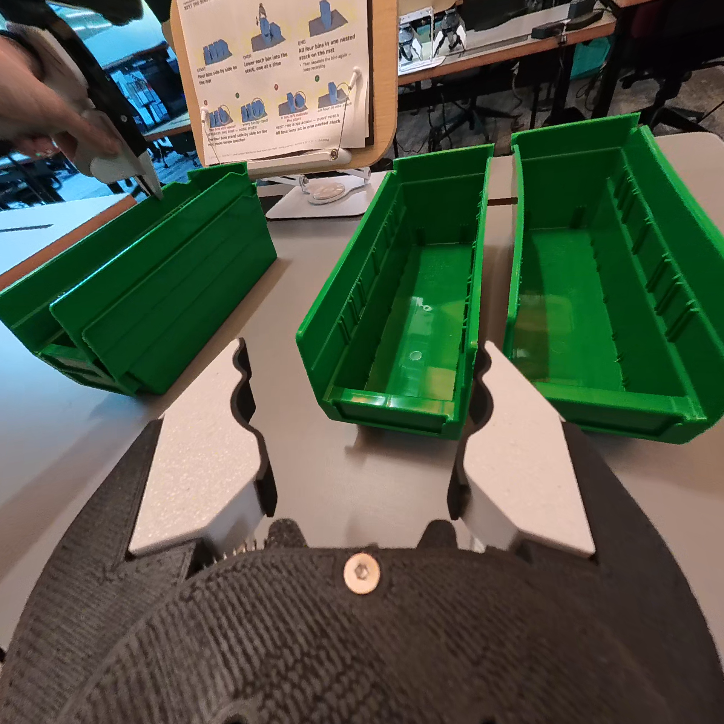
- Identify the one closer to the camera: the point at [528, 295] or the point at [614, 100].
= point at [528, 295]
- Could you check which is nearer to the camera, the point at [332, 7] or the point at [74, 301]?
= point at [74, 301]
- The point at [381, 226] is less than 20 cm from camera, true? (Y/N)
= N
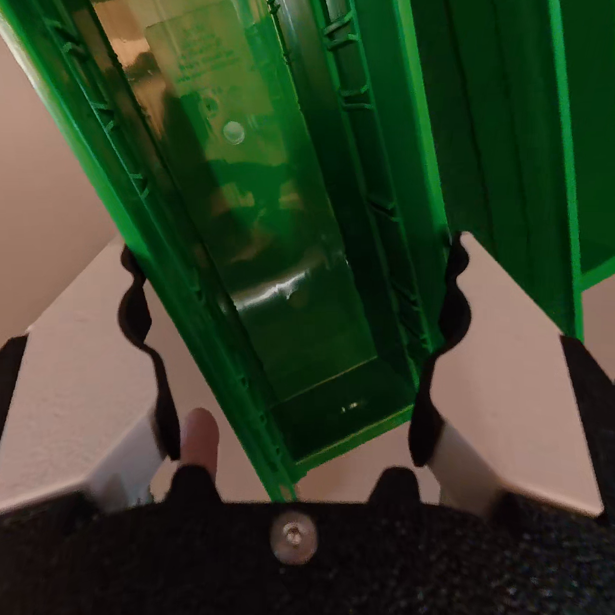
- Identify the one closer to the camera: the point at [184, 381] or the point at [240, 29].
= point at [240, 29]
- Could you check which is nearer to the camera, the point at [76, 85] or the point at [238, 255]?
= point at [76, 85]
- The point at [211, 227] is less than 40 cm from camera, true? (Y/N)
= Y
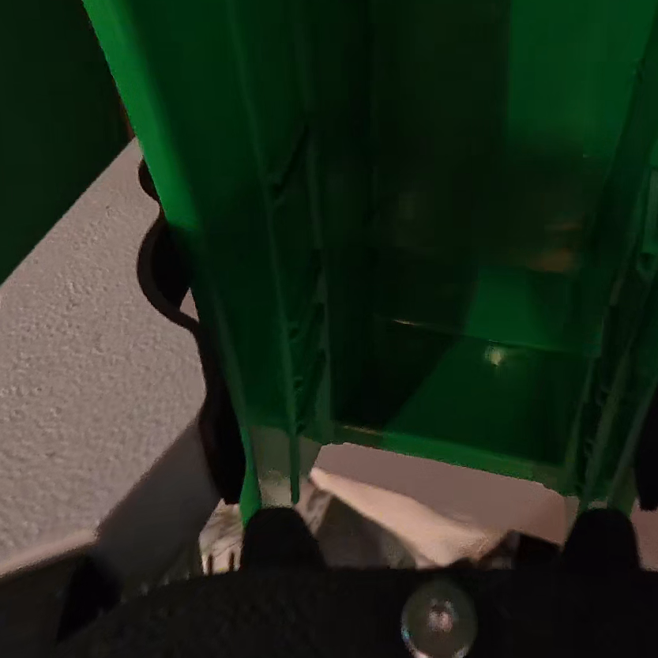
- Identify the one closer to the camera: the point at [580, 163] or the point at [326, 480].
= point at [580, 163]
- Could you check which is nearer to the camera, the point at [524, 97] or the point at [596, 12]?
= point at [596, 12]
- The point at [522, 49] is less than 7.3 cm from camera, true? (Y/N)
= N
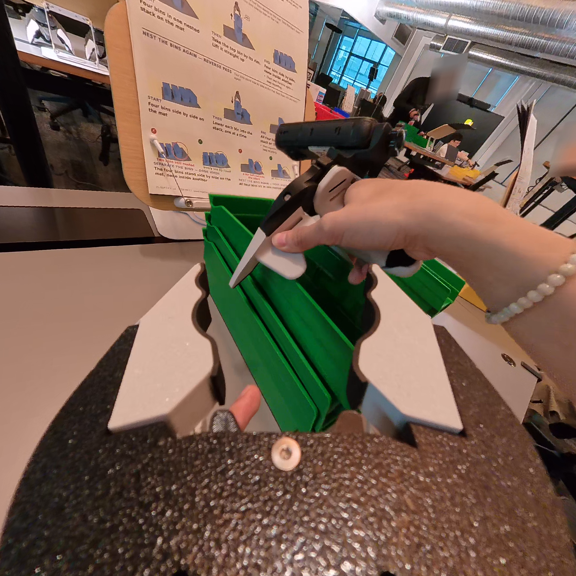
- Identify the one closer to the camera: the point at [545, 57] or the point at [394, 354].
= point at [394, 354]
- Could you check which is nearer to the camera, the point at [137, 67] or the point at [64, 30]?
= point at [137, 67]
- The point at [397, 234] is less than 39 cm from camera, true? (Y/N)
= Y
